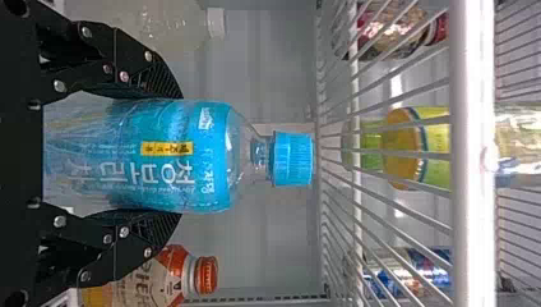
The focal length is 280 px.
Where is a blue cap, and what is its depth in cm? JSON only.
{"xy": [291, 150], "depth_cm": 15.9}
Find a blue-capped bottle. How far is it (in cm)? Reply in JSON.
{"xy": [167, 155], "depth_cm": 13.6}
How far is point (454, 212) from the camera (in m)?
0.112
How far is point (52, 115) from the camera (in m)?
0.149
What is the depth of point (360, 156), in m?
0.272
